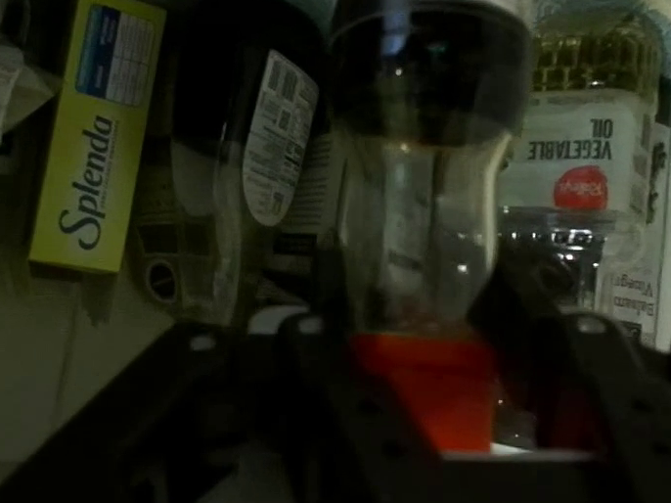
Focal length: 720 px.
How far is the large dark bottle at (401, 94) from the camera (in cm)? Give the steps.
Actual size ≈ 4.0 cm
Edges: (333, 94), (527, 96)
Apparent size = sqrt((527 - 333)^2 + (96 - 94)^2) = 194 px
Depth = focal length * actual size / apparent size = 720 * 4.0 / 194 = 14.8 cm
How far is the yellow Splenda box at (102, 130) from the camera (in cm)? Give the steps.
Actual size ≈ 4.4 cm
Edges: (55, 122), (141, 138)
Apparent size = sqrt((141 - 55)^2 + (138 - 122)^2) = 87 px
Depth = focal length * actual size / apparent size = 720 * 4.4 / 87 = 36.4 cm
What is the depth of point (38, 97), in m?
0.336
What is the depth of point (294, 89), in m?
0.374
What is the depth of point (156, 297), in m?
0.477
